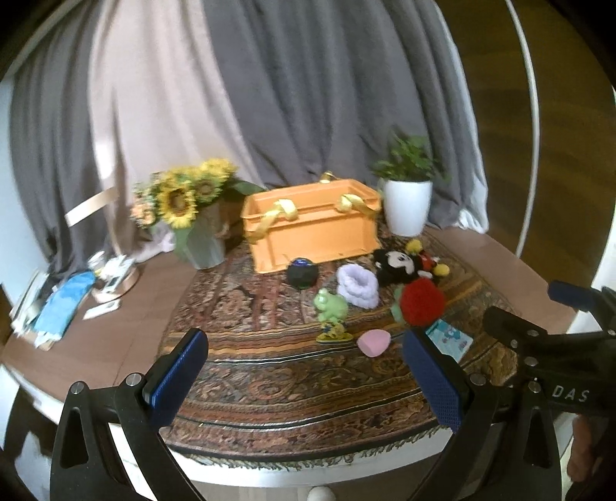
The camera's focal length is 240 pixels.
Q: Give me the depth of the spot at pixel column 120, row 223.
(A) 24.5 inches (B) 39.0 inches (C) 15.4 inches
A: (A) 24.5 inches
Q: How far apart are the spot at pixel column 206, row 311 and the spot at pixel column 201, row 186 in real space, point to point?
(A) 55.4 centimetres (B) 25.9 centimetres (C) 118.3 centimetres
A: (B) 25.9 centimetres
